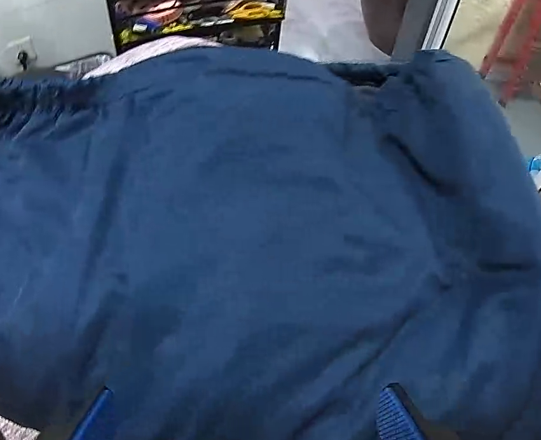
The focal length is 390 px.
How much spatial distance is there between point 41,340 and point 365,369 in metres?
0.115

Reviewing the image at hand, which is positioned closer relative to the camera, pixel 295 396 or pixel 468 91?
pixel 295 396

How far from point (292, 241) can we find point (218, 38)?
69.0 cm

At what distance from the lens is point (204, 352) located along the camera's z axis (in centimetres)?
11.7

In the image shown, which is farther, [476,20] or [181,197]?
[476,20]

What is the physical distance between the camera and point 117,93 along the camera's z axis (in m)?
0.218

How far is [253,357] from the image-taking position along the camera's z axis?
115 millimetres

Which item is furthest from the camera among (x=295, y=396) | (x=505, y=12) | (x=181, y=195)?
(x=505, y=12)

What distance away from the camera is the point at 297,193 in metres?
0.150

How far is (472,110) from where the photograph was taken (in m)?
0.159

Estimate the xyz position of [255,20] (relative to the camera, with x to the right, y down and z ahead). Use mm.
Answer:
(-24, -403, 708)

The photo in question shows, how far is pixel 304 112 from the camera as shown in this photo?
177 mm

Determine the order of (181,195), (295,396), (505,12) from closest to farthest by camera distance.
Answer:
1. (295,396)
2. (181,195)
3. (505,12)

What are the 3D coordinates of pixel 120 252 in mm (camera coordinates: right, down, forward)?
(-56, 11, 137)

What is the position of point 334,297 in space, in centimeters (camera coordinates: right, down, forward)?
(2.1, 2.5, 12.7)

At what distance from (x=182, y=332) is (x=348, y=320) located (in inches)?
2.14

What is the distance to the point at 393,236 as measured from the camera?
0.473 ft

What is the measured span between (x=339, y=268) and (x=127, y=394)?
0.280 ft

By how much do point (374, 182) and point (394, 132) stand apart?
40mm

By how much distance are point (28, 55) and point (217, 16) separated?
0.820 m

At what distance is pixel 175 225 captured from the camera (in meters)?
0.142

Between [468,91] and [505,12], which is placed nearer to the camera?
[468,91]

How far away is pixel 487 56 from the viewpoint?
5.690 feet
